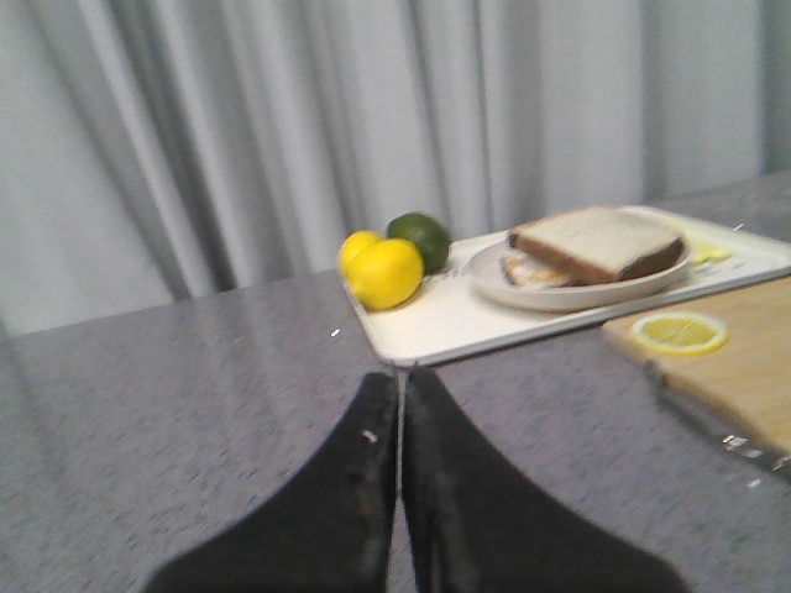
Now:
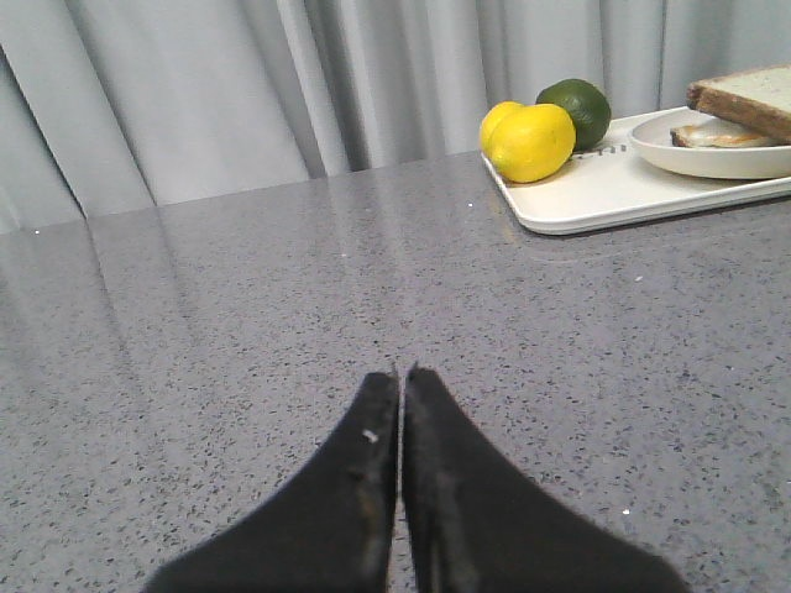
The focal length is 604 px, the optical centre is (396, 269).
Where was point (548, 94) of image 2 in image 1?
[396, 226]
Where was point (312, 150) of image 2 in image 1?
[175, 272]
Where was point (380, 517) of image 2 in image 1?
on the gripper
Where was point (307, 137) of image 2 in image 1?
[170, 260]
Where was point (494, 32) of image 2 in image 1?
[348, 163]
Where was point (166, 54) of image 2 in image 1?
[17, 187]
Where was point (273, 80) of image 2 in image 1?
[134, 209]
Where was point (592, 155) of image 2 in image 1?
[439, 278]
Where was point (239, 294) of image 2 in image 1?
[109, 450]
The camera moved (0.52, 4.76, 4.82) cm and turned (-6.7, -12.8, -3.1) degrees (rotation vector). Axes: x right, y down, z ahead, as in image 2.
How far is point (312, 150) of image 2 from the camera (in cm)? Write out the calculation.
Same point in image 1: (175, 272)
Lens distortion: small
With the camera's turn undone = (175, 272) rotated by (6.7, 12.8, 3.1) degrees = (320, 195)
Shift in y = 195 − 150 = 45 px
Pixels from centre = 195 − 269 = -74 px
Depth = (focal length × move down − pixels from centre × move ahead) / shift = (604 × 4.76 − (-74) × 4.82) / 45 = (2875.04 − (-356.68)) / 45 = 3231.72 / 45 = 71.8 cm
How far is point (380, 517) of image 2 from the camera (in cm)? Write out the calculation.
Same point in image 1: it moves with the camera, so can't triangulate
Estimated depth ≈ 7.3 cm
